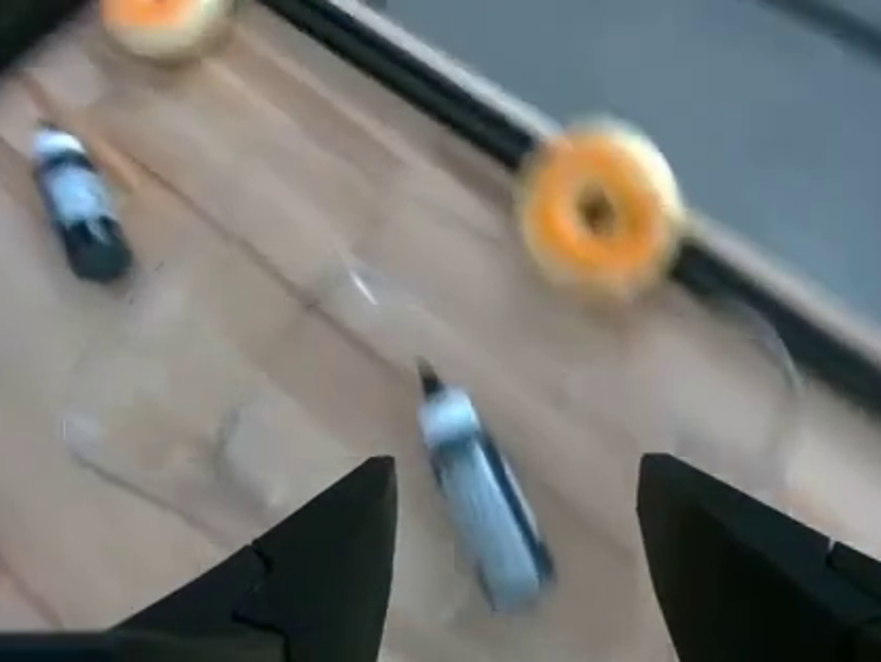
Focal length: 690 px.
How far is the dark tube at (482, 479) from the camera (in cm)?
33.0
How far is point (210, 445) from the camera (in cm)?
37.6
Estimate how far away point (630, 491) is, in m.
0.358
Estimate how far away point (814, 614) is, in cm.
6.4
